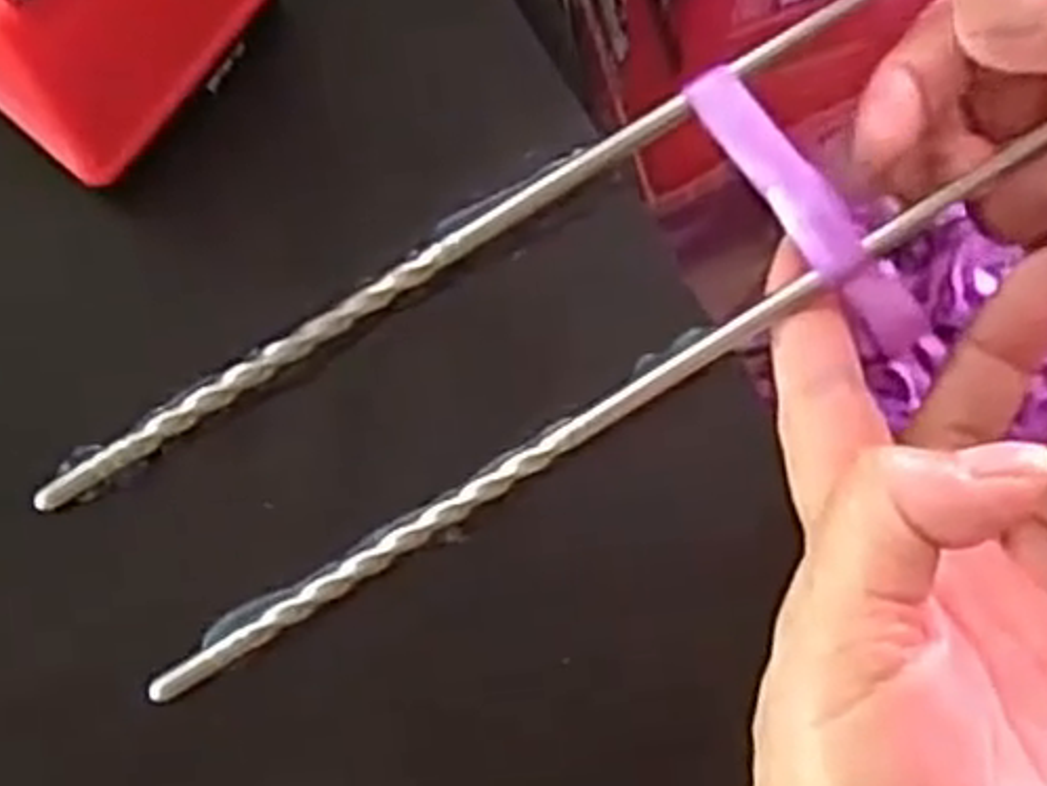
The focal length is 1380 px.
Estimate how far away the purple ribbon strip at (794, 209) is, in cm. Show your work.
Edges: (704, 73), (912, 347)
Real size: about 7.2 cm
Apparent size = sqrt((912 - 704)^2 + (347 - 73)^2) = 344 px
Distance = focal length * real size / apparent size = 1380 * 7.2 / 344 = 28.9 cm
